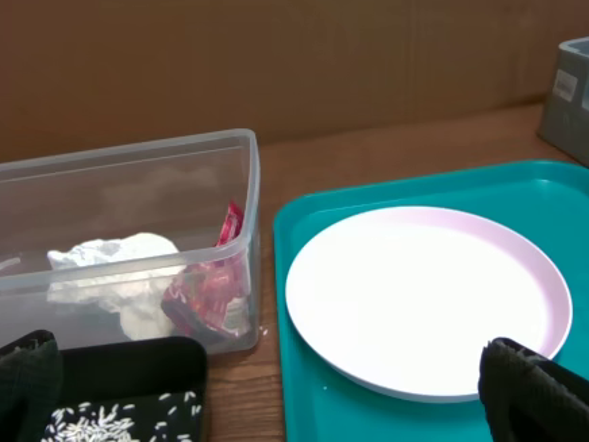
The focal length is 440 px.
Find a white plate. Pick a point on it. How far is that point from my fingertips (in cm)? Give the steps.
Where the fingertips would meet: at (268, 355), depth ≈ 9.5 cm
White plate: at (420, 280), depth ≈ 33.2 cm
Ahead = object depth − fingertip depth = 33.2 − 9.5 = 23.7 cm
Right of the fingertips ≈ 11.3 cm
Down from the fingertips ≈ 2.7 cm
Distance = √(ahead² + right² + down²) = √(23.7² + 11.3² + 2.7²) = 26.4 cm
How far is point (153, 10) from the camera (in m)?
0.54
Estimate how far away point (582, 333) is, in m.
0.28
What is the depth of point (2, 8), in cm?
54.8
